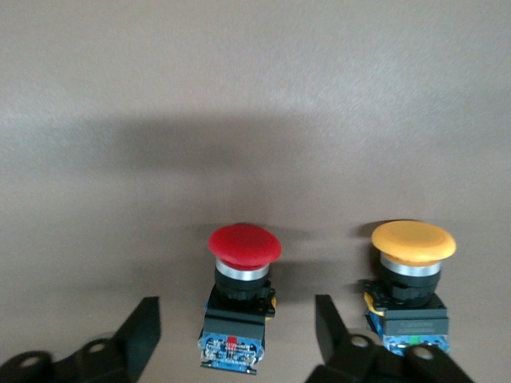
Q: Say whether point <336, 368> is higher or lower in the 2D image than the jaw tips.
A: In the 2D image, point <336, 368> appears lower than the jaw tips.
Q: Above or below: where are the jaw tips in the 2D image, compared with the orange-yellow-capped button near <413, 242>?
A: The jaw tips appear below the orange-yellow-capped button near <413, 242> in the 2D image.
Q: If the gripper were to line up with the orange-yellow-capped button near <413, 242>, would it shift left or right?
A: Going by the photo, right.
